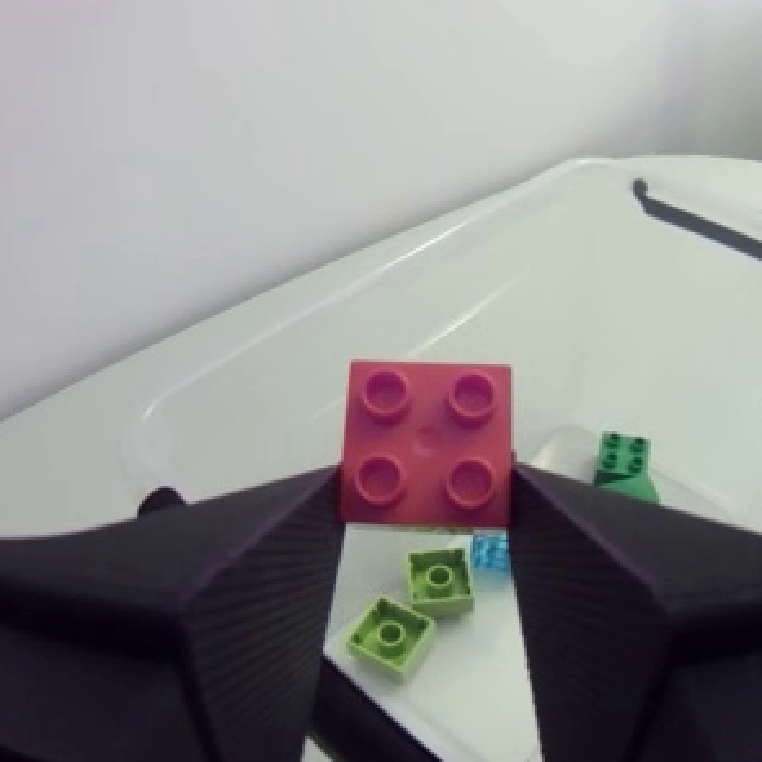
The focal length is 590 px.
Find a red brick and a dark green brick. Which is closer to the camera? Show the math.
Red brick: at (427, 442), depth ≈ 10.4 cm
Dark green brick: at (626, 455), depth ≈ 33.5 cm
Compare the depths: 10.4 < 33.5
Closer: red brick
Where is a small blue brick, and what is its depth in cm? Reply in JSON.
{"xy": [489, 556], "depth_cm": 29.7}
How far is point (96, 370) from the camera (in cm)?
45.8
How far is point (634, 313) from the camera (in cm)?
33.0
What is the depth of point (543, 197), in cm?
28.2
